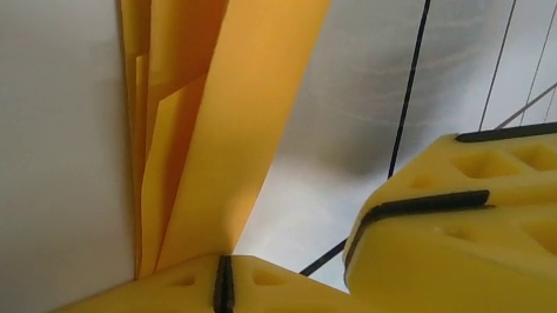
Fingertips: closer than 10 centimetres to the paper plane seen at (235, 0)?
yes
